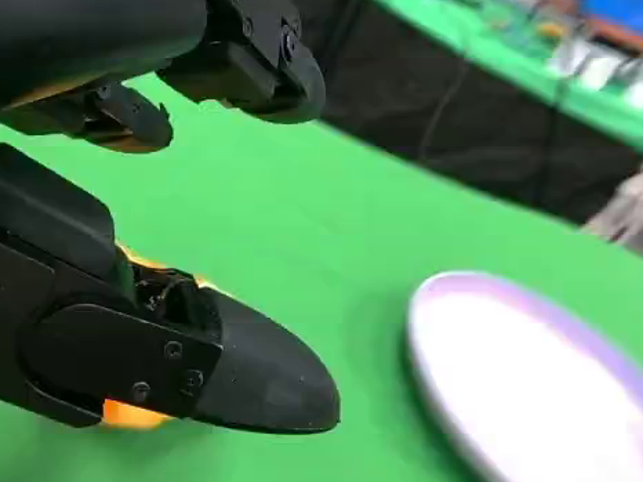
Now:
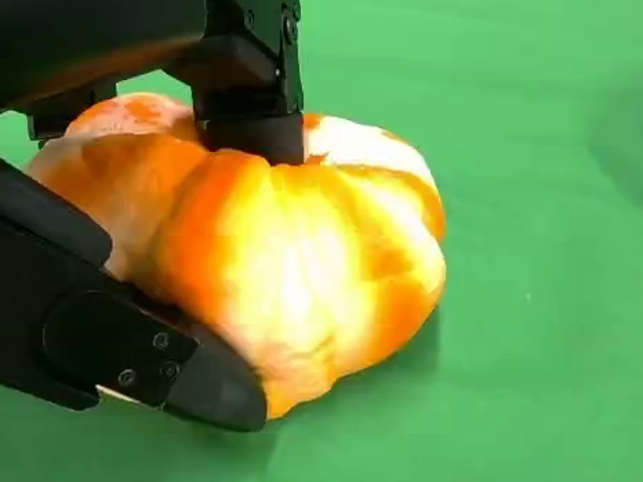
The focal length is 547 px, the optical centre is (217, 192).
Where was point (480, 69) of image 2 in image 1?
[301, 261]
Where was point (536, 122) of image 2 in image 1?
[320, 303]
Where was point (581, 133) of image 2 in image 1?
[341, 316]
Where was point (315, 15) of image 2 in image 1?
[214, 193]
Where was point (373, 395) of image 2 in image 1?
[200, 434]
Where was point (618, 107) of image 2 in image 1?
[365, 305]
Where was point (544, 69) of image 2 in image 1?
[336, 270]
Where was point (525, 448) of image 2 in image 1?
[262, 469]
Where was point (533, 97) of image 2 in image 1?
[324, 287]
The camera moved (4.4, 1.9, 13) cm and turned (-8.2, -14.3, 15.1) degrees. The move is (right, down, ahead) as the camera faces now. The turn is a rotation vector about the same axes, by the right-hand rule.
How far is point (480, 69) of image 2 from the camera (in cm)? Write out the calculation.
In image 1: (301, 261)
Lens distortion: small
Corrected for the turn = (301, 261) rotated by (8.2, 14.3, -15.1) degrees = (453, 140)
Shift in y = 140 - 69 = 71 px
Pixels from centre = 140 - 192 = -52 px
Depth = (focal length * move down - pixels from centre * move ahead) / shift = (547 * 1.9 - (-52) * 13) / 71 = (1039.3 - (-676)) / 71 = 1715.3 / 71 = 24.2 cm
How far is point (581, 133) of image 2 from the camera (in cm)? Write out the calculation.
In image 1: (341, 316)
Lens distortion: small
Corrected for the turn = (341, 316) rotated by (8.2, 14.3, -15.1) degrees = (512, 186)
Shift in x = 512 - 581 = -69 px
Pixels from centre = 512 - 217 = 295 px
Depth = (focal length * move right - pixels from centre * move ahead) / shift = (547 * 4.4 - 295 * 13) / (-69) = (2406.8 - 3835) / (-69) = -1428.2 / (-69) = 20.7 cm
